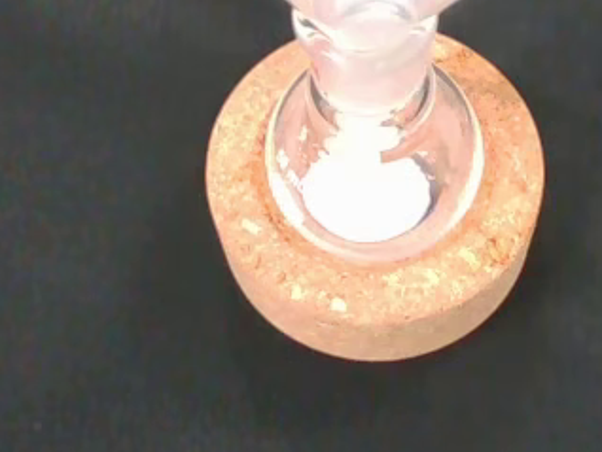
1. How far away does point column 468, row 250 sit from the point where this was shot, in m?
Depth: 0.259 metres.
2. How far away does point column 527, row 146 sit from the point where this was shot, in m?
Depth: 0.269 metres.
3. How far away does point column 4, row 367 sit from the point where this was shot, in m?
Depth: 0.283 metres.
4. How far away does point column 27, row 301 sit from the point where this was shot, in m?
Depth: 0.289 metres.
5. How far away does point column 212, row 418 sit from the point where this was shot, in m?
Depth: 0.275 metres.
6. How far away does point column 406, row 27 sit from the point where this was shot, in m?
Depth: 0.196 metres.
